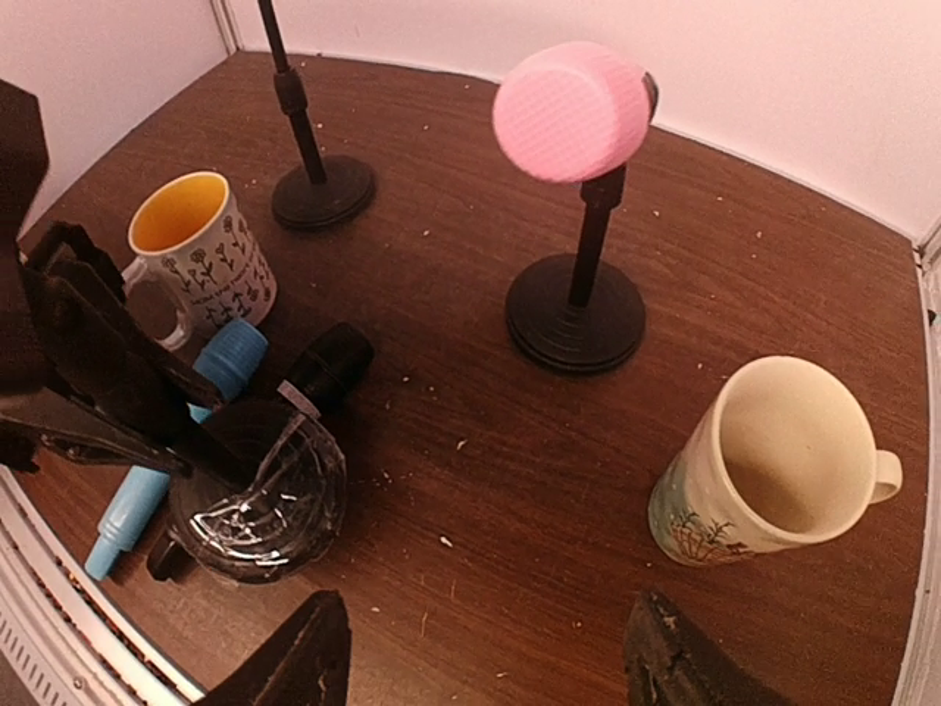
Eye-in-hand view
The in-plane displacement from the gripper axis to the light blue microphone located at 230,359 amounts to 18.7 centimetres left and 5.6 centimetres down.
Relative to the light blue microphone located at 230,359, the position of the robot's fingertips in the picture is lower.
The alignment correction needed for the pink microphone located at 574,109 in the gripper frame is 2.3 centimetres right and 9.7 centimetres up.
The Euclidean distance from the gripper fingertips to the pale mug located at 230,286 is 33.2 centimetres.
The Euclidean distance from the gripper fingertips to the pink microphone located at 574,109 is 12.2 centimetres.
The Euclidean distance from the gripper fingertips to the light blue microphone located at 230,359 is 31.3 centimetres.
